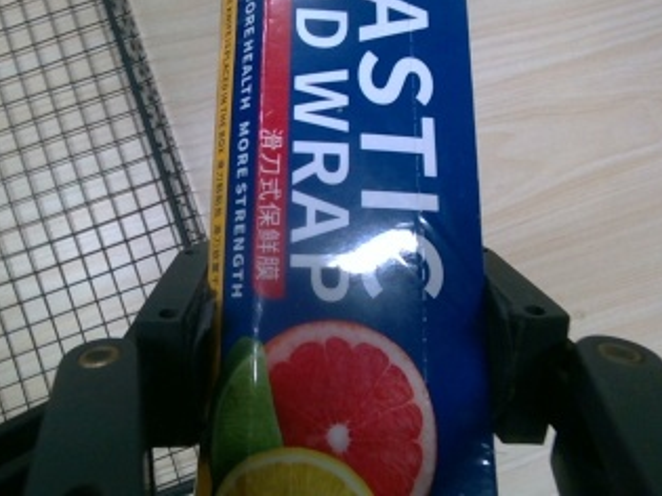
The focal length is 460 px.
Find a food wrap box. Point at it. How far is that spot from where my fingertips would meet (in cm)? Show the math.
Where the fingertips would meet: at (327, 274), depth: about 11.4 cm
Food wrap box: at (352, 406), depth: about 7.5 cm
Ahead = object depth - fingertip depth = 7.5 - 11.4 = -3.9 cm
Right of the fingertips: about 0.1 cm
Down from the fingertips: about 1.9 cm
Total distance = sqrt(ahead^2 + right^2 + down^2) = sqrt((-3.9)^2 + 0.1^2 + 1.9^2) = 4.3 cm
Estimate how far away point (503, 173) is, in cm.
25.5
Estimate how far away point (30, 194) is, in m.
0.246
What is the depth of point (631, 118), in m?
0.259
